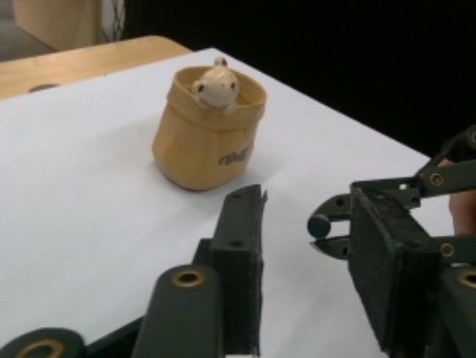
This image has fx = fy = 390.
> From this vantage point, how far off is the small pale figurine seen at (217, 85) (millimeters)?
257 mm
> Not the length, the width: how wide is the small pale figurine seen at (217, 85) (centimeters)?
3.0 cm
